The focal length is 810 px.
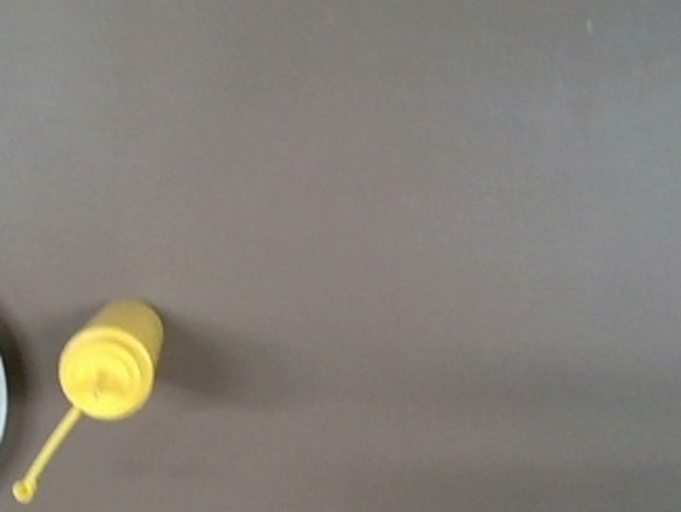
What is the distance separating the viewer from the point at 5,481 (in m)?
0.530

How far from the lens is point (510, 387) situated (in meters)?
0.568

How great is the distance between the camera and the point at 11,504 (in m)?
0.532

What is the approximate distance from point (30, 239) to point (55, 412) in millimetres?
120

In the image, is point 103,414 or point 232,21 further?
point 232,21

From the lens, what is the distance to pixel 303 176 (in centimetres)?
54.1

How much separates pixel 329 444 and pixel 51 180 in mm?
259

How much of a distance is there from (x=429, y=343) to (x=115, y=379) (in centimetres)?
24.1

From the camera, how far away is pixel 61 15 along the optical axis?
51.5 cm

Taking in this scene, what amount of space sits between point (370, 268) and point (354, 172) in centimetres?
6.4

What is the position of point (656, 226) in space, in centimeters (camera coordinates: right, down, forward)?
(20.8, -1.7, 57.2)

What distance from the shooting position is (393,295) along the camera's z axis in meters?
0.553

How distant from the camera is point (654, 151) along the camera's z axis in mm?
569

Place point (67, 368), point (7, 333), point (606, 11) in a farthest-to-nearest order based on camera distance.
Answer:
point (606, 11), point (7, 333), point (67, 368)

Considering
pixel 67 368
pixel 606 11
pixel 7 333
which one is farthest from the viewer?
pixel 606 11

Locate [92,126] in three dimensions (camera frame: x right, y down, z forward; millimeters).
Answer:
(-162, -85, 522)

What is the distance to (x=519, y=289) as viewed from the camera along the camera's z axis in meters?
0.564

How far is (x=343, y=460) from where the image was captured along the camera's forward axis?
1.830ft

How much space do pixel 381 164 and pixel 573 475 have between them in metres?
0.256

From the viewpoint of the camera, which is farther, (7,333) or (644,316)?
(644,316)

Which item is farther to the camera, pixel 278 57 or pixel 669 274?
pixel 669 274

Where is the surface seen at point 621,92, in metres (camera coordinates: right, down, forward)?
(0.179, -0.103, 0.563)

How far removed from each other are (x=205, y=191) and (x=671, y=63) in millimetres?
312
